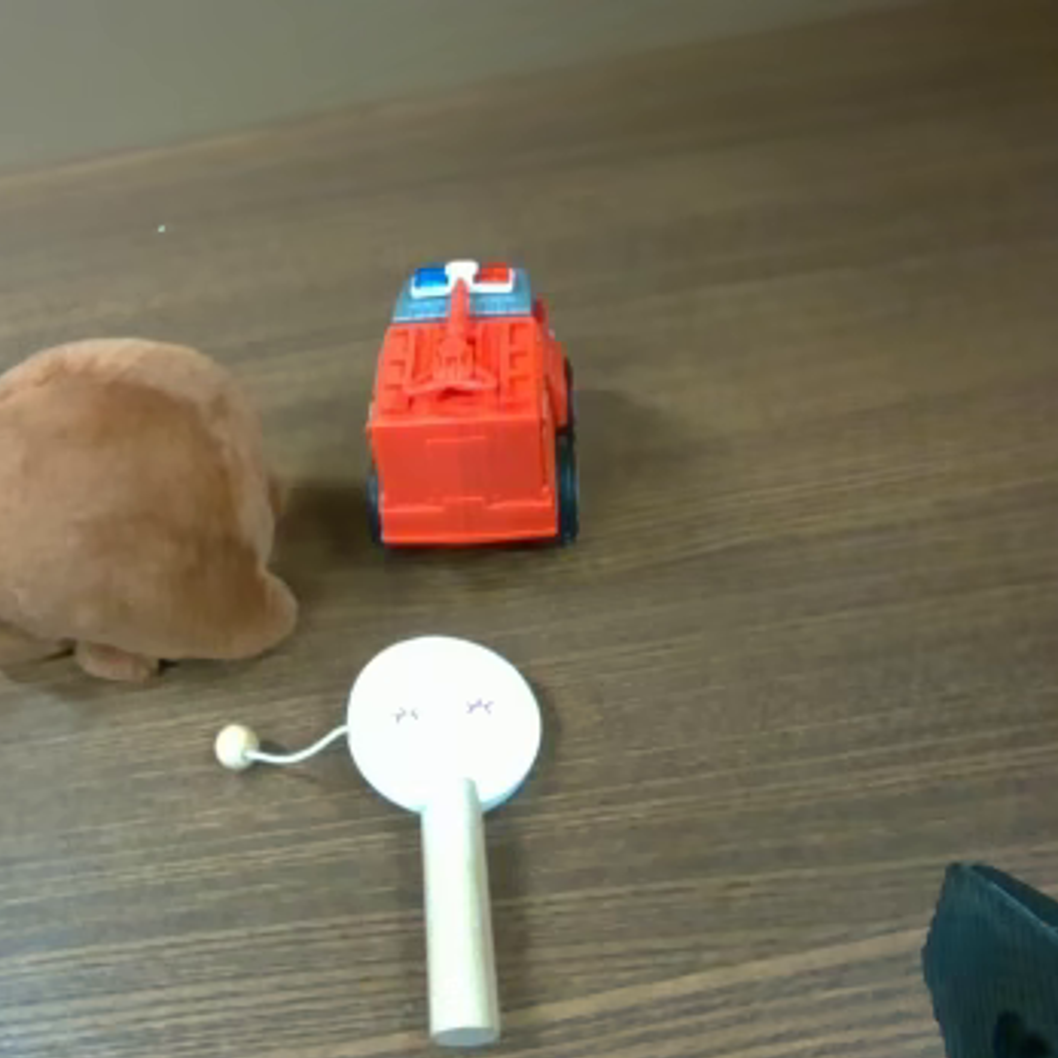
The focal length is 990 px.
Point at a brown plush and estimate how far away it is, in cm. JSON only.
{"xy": [96, 492], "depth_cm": 25.4}
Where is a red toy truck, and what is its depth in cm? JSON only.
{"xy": [474, 474], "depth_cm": 27.1}
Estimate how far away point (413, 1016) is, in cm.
22.0
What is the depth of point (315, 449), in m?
0.361
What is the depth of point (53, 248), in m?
0.496
